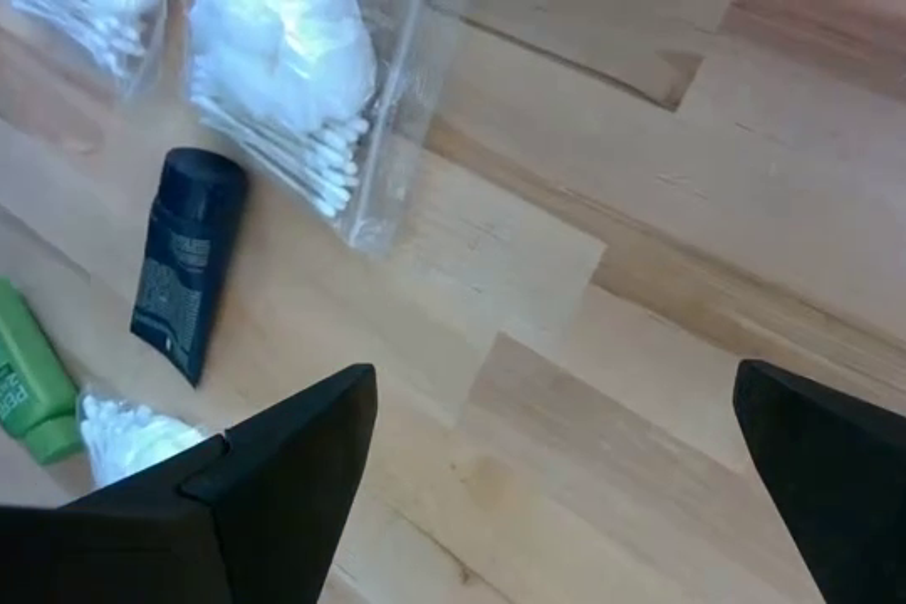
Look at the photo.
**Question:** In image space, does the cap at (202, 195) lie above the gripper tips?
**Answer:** yes

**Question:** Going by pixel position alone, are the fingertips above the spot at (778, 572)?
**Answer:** yes

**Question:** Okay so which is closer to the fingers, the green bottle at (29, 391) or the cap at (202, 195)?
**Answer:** cap

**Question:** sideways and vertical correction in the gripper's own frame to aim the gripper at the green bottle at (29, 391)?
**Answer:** 250 mm left, then 80 mm down

